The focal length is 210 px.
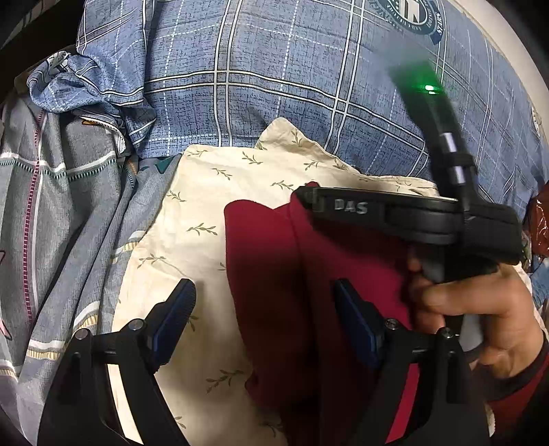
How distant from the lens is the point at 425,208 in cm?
6.5

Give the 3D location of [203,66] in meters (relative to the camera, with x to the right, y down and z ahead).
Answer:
(-0.071, -0.185, 0.189)

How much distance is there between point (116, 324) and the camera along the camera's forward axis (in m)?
0.11

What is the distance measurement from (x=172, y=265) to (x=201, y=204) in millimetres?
67

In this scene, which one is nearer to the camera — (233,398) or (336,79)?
(233,398)

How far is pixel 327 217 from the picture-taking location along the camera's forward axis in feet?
0.37

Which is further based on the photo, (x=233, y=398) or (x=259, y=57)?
(x=259, y=57)

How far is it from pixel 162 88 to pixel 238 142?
0.420 feet

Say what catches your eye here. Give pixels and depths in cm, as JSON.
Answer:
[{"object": "red garment", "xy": [274, 274], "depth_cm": 12.4}, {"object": "blue plaid bedding", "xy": [274, 68], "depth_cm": 19.5}, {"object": "cream leaf-print pillow", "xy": [192, 233], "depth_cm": 16.3}]

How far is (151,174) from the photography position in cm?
19.0

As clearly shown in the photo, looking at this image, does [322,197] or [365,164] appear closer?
[322,197]

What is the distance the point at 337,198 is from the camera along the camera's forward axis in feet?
0.34

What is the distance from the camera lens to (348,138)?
0.780 feet

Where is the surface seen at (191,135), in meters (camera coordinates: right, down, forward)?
(-0.097, -0.119, 0.252)

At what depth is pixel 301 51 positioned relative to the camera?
182mm

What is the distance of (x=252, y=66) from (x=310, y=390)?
0.29m

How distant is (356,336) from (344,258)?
6.4 cm

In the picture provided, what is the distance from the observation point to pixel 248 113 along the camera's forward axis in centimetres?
22.4
